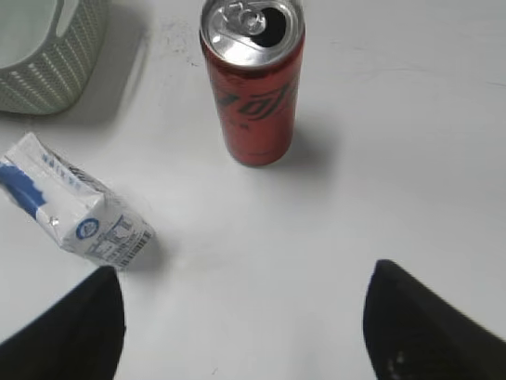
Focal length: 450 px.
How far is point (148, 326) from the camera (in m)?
0.332
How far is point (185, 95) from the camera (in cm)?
38.1
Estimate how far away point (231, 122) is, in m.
0.290
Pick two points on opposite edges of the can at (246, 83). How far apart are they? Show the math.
Physical size ≈ 5.0 cm
Edges: (211, 83), (298, 83)
Size in pixels = 298 - 211 = 87 px
